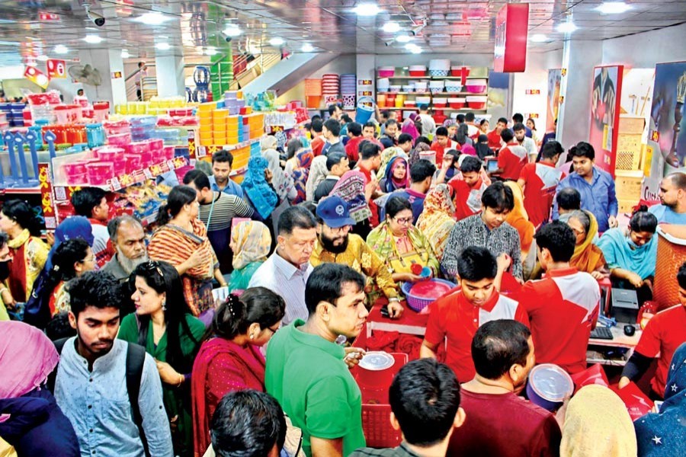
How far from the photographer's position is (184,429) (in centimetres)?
276

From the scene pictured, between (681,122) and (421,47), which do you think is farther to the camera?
(421,47)

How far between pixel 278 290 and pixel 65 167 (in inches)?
121

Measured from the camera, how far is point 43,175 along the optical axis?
5.17 metres

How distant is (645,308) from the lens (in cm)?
379

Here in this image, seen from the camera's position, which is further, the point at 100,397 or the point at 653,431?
the point at 100,397

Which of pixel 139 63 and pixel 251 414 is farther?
pixel 139 63

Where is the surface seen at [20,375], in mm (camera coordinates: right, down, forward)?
(-1205, 551, 2066)

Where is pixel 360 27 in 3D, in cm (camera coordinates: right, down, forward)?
(31, -352, 966)

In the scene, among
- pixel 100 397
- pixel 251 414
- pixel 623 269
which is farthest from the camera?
pixel 623 269

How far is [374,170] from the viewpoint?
785 cm

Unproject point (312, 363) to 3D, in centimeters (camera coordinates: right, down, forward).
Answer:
(-11, 51, 210)

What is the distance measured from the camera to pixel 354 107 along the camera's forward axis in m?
17.9

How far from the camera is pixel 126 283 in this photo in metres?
3.09

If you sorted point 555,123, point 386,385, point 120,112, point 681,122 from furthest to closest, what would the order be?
1. point 555,123
2. point 120,112
3. point 681,122
4. point 386,385

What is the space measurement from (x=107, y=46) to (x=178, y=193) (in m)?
11.2

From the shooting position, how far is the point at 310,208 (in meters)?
5.43

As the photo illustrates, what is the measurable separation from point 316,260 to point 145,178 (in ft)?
9.03

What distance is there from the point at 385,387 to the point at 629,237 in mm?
2460

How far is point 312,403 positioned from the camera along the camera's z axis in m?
2.02

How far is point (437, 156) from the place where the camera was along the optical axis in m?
8.40

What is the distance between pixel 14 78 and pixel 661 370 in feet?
94.9

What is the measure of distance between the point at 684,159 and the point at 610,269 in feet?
15.6
